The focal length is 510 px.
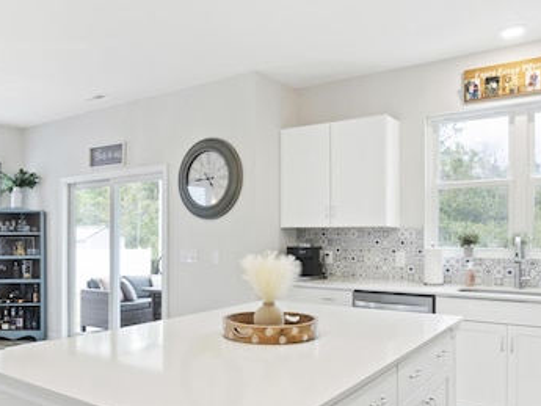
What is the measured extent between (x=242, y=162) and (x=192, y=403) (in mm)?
3354

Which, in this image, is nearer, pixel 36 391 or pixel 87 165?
pixel 36 391

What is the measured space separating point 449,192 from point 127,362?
11.3 ft

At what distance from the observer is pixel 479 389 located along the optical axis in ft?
11.4

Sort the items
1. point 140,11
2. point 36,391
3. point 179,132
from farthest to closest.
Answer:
point 179,132, point 140,11, point 36,391

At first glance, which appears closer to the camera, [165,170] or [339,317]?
[339,317]

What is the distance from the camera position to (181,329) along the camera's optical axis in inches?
82.4

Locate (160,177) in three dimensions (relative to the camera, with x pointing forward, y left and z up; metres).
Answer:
(5.06, 1.11, 0.25)

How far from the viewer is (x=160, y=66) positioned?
426 centimetres

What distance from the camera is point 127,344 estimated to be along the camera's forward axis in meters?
1.82

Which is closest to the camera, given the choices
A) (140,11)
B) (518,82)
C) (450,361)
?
(450,361)

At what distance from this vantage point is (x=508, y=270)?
3975 mm

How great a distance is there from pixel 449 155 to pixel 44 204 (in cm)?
469

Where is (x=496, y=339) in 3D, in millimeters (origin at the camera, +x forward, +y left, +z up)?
(3422, -1470, -902)

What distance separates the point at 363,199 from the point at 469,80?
1.22m

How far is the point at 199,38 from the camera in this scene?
12.1ft

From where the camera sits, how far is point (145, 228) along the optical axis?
5.22 metres

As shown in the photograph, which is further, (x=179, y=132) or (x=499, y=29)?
(x=179, y=132)

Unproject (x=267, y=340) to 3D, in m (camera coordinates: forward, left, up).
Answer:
(1.83, 0.02, -0.50)

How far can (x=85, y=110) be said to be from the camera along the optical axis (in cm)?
569

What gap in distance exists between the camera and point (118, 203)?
5.47m

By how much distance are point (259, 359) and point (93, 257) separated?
4564mm

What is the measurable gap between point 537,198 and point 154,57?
311 cm
